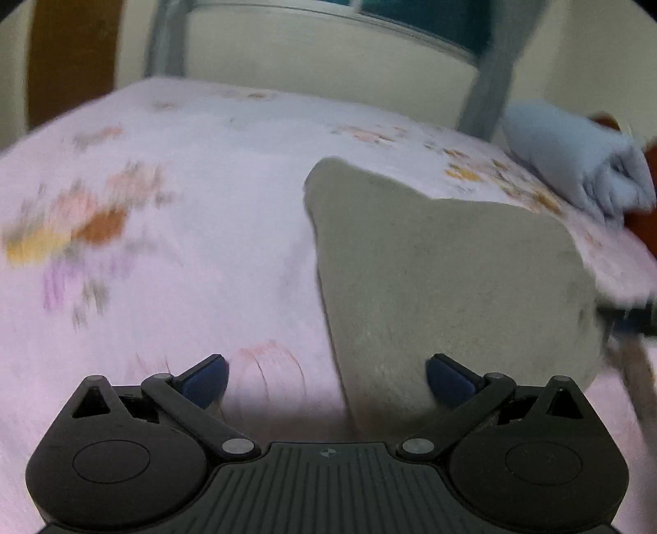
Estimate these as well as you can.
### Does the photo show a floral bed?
yep

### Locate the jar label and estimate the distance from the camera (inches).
I don't see any jar label in this image.

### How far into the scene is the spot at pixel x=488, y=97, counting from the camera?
around 50.7 inches

